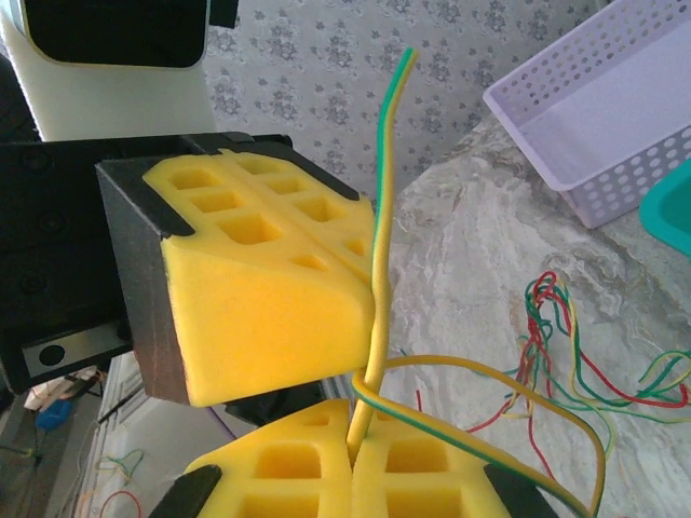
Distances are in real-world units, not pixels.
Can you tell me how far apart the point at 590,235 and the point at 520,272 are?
0.08 m

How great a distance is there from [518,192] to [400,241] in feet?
0.60

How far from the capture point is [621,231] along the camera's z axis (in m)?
0.43

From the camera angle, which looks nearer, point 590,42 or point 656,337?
point 656,337

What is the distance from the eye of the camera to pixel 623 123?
50.6 centimetres

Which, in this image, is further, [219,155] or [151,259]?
[219,155]

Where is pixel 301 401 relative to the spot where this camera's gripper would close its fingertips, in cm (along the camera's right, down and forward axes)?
(-5.7, 14.1, 42.6)

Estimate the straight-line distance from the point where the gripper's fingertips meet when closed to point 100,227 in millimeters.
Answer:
81

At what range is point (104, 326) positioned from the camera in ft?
0.40

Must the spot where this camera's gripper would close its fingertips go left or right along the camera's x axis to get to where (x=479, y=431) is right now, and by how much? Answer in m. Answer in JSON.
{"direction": "right", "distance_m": 0.129}

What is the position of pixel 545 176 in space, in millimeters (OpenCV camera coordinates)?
(204, -85, 430)

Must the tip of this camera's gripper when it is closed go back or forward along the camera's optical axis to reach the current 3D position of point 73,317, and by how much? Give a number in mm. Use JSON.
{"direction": "forward", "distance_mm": 24}

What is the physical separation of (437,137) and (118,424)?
2.845 ft

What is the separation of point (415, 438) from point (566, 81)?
0.65 m

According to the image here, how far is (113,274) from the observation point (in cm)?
11.7

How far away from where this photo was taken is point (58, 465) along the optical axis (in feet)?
9.26

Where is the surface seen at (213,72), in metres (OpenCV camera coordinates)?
(-0.192, -0.268, 0.601)

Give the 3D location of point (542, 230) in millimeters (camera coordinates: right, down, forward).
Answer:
(231, -34, 496)

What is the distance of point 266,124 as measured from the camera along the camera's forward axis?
0.66 m

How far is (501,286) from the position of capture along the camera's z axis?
48.9 centimetres

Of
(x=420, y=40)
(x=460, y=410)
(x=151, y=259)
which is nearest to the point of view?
(x=151, y=259)

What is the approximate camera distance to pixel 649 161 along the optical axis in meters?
0.39

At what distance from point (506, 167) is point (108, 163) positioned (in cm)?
58.4

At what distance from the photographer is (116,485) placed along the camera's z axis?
0.75 meters

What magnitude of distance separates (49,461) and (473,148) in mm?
3622

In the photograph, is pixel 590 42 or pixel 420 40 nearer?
pixel 590 42

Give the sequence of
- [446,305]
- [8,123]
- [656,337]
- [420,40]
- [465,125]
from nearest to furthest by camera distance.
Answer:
1. [8,123]
2. [656,337]
3. [446,305]
4. [420,40]
5. [465,125]
